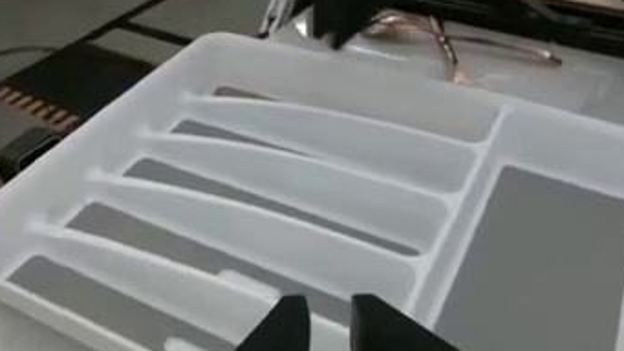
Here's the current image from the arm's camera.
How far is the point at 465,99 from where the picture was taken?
Approx. 456 mm.
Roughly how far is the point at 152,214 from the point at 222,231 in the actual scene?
Approx. 59 mm.
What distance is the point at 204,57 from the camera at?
Approx. 525 mm.
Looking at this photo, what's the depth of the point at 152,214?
Approx. 411 mm.
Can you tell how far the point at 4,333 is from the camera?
Approx. 339 mm.
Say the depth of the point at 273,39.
Approx. 640 mm.
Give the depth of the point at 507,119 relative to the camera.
Approx. 447 mm.
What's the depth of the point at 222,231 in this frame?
Approx. 387 mm.
